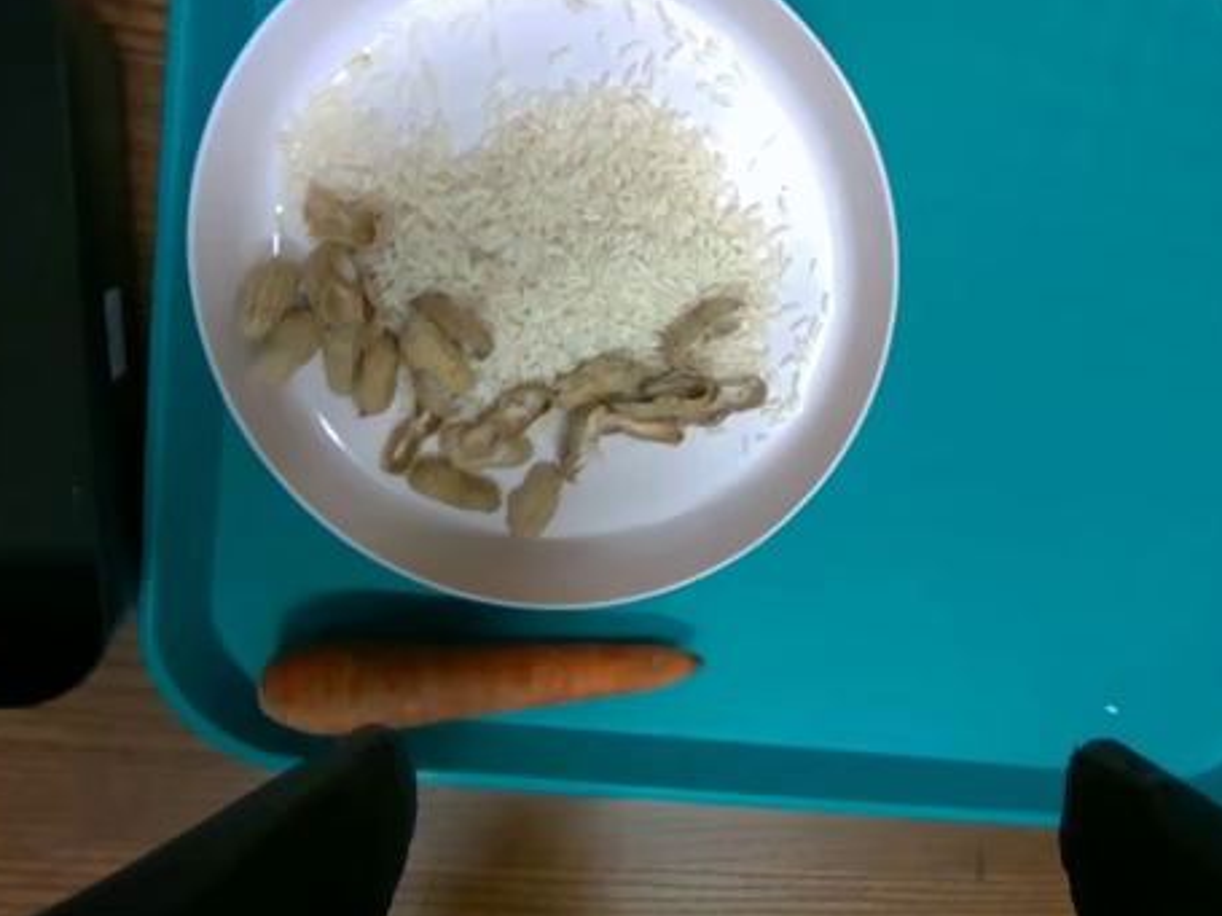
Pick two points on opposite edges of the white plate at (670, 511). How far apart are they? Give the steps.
True span ≈ 18.6 cm
Edges: (194, 292), (895, 292)
Apparent span = 895 - 194 = 701 px
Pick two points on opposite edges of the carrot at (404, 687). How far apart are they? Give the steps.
True span ≈ 11.6 cm
Edges: (261, 687), (659, 687)
Apparent span = 659 - 261 = 398 px
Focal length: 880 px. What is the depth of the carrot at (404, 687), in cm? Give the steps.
Distance = focal length × true span / apparent span = 880 × 11.6 / 398 = 25.6 cm
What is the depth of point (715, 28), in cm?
23.8
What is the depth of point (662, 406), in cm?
25.1
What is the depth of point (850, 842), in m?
0.330
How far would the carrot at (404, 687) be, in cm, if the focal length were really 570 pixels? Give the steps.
Distance = focal length × true span / apparent span = 570 × 11.6 / 398 = 16.6 cm
